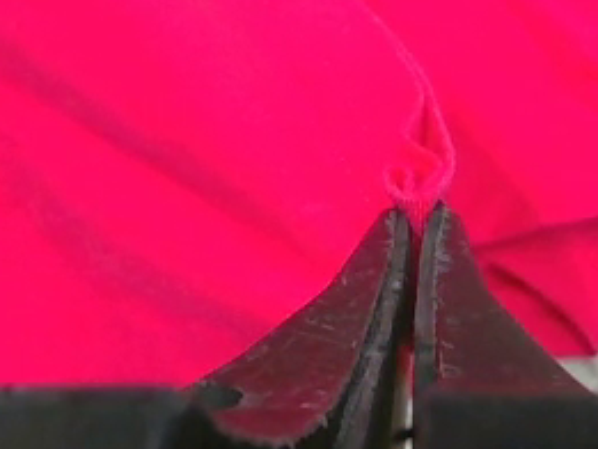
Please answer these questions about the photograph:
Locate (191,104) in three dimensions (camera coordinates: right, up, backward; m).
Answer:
(-0.027, 0.031, -0.236)

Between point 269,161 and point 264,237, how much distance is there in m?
0.021

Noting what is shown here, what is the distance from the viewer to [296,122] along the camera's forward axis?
232 mm

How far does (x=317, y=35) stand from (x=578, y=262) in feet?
0.411

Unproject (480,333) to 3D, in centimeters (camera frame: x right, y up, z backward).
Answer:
(1.8, -1.1, -9.2)

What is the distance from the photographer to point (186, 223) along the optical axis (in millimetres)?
247

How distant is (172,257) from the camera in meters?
0.251

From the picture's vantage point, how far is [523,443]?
33mm

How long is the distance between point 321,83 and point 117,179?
60 millimetres

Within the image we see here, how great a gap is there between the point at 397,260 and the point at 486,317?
0.081 ft

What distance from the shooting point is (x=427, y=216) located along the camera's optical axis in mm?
141

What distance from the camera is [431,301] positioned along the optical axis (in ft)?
0.335

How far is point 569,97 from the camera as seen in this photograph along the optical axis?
0.297 meters

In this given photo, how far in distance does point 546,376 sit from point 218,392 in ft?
0.093

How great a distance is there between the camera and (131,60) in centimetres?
23.9

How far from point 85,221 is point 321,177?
0.068 meters

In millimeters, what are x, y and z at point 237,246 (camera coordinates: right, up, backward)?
(-15, -5, -245)

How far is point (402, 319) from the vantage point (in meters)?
0.105
